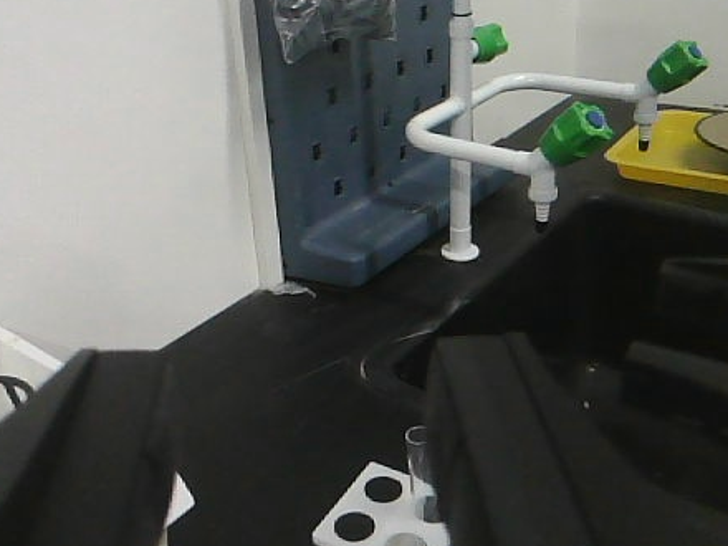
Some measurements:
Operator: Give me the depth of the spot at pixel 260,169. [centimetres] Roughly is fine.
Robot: 89 centimetres.
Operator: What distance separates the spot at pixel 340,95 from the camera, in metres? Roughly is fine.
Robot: 0.94 metres.
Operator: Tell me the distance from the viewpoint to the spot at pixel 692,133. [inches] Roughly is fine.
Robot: 50 inches.
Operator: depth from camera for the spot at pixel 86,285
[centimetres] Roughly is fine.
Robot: 75 centimetres.
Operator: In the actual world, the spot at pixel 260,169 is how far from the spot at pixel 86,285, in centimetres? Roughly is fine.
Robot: 24 centimetres.
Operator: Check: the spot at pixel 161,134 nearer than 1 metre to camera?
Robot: Yes.
